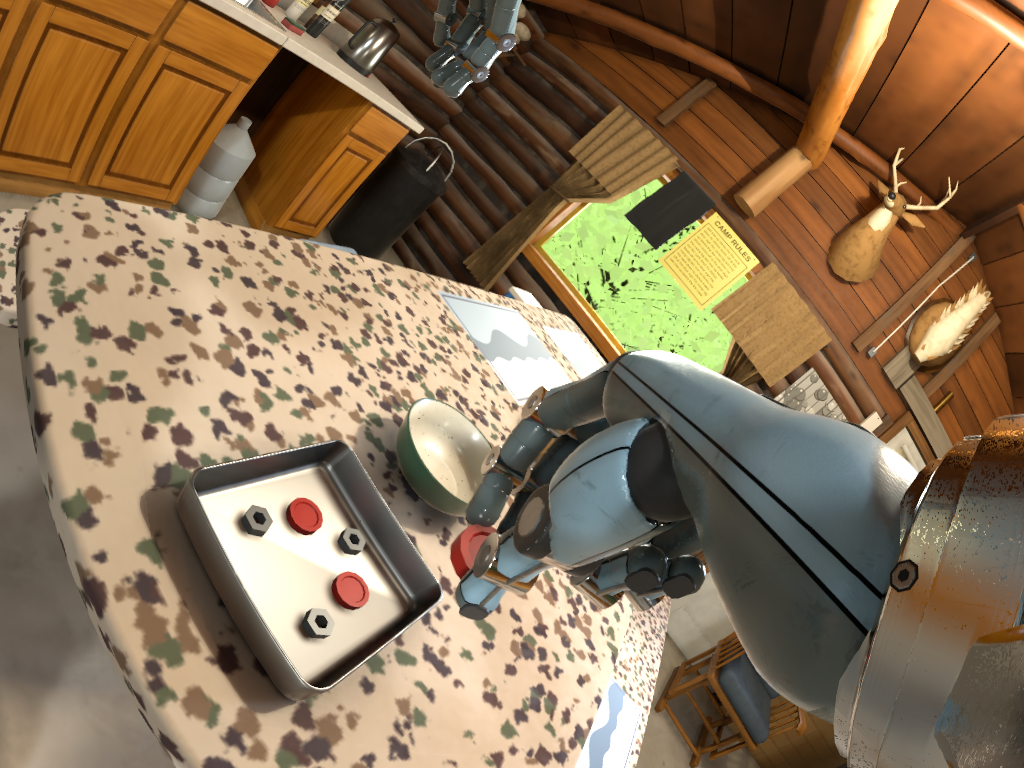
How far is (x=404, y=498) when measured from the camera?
48.5 centimetres

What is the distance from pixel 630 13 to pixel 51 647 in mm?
3493

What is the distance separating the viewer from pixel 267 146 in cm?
197.5

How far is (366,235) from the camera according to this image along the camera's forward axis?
2.587 metres

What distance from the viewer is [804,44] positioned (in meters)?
1.548

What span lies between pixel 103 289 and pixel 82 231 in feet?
0.272

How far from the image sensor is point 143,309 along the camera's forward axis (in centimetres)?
34.0

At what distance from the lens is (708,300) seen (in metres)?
2.475

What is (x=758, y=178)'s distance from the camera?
221.6 centimetres

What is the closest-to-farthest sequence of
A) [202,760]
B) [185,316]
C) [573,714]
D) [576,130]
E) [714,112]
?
[202,760] < [185,316] < [573,714] < [714,112] < [576,130]

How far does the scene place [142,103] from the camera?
1028 mm

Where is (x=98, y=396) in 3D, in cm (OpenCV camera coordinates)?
(-31.0, 0.9, 26.0)

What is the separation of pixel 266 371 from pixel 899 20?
232.4cm

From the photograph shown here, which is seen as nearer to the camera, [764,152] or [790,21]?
[790,21]

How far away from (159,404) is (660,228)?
2638 mm

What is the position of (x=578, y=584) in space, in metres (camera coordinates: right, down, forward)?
(0.023, 0.070, 0.154)

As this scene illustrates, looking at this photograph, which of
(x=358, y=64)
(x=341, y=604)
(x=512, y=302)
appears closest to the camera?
(x=341, y=604)

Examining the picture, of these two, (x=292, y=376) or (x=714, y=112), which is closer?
(x=292, y=376)

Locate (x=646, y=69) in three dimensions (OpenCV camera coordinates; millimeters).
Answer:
(884, -2068, 2555)

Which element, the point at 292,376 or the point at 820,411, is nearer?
the point at 292,376

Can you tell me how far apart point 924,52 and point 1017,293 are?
1499mm

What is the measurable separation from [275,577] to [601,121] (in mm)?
2951

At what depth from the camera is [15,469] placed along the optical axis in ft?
2.073
